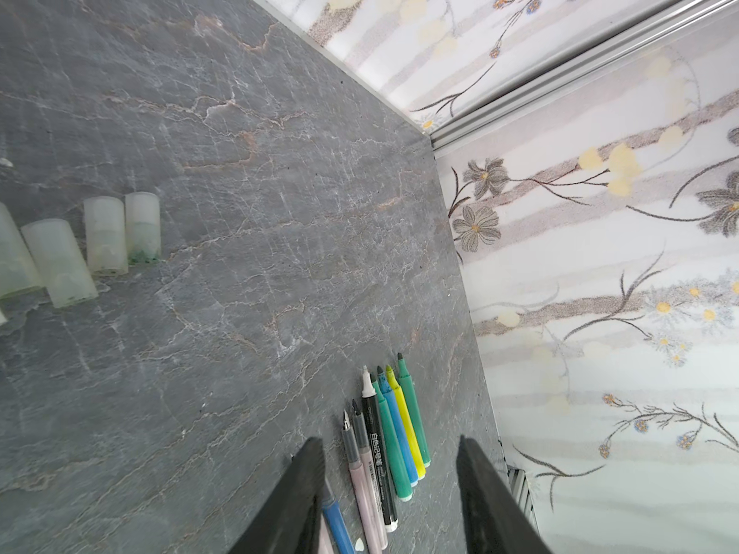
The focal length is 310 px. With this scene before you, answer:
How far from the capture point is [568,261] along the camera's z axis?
59.0 cm

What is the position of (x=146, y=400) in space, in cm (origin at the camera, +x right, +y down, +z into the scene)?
(-11.6, 6.0, 17.3)

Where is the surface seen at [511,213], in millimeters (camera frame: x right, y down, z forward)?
(308, -128, 645)

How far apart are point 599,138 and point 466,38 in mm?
310

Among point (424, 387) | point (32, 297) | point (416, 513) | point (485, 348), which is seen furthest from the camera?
point (485, 348)

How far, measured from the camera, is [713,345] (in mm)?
480

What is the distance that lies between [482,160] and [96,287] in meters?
0.685

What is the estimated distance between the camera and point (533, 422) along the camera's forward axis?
650 millimetres

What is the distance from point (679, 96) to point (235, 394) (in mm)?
760

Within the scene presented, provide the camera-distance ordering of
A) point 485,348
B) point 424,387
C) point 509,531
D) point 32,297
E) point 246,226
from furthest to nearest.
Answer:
point 485,348 > point 424,387 > point 246,226 > point 32,297 > point 509,531

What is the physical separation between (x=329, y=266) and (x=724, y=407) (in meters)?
0.694

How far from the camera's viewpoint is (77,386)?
15.5 cm

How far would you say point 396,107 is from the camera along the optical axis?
1.929 feet

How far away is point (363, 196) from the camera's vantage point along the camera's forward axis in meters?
0.387

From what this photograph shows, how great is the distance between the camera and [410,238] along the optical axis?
46.6cm

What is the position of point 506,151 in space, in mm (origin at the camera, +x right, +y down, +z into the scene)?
(296, -253, 643)

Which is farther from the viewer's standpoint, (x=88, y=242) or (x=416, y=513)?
(x=416, y=513)

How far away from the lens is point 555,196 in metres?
0.596

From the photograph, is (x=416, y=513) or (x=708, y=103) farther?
(x=708, y=103)

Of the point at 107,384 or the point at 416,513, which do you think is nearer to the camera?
the point at 107,384

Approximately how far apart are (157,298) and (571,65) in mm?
719

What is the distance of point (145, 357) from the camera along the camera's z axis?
177 mm

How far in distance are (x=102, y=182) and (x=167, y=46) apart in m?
0.112
